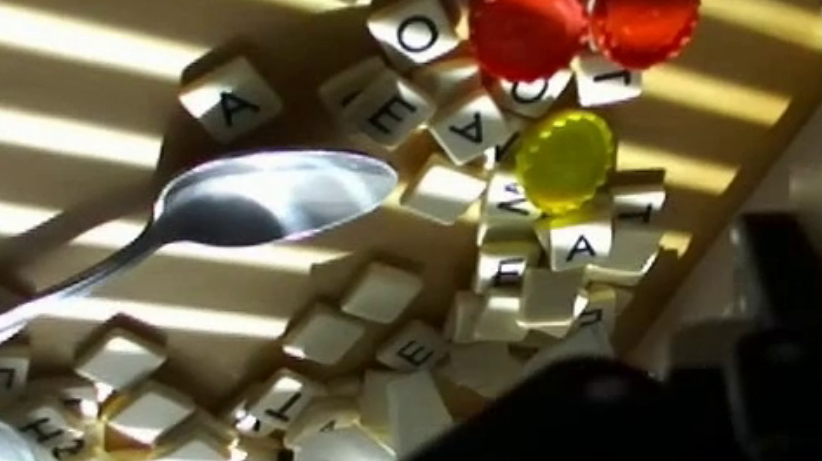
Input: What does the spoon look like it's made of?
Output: It looks like shiny, silver-coloured metal.
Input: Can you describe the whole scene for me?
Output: Many pale tiles, some showing black letters, are scattered and piled on a light brown surface, with a shiny spoon on the left and red and yellow scalloped pieces near the top and right. Bright stripes of light and shadow fall across everything. Dark gripper parts fill the lower right corner.
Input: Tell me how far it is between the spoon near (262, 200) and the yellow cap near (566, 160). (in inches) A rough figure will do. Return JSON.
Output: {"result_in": 3}
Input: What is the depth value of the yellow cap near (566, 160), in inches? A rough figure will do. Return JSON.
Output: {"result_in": 14}
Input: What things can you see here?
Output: I can see a spoon, a lot of letter tiles, two red scalloped discs, a yellow one, and part of a black gripper.
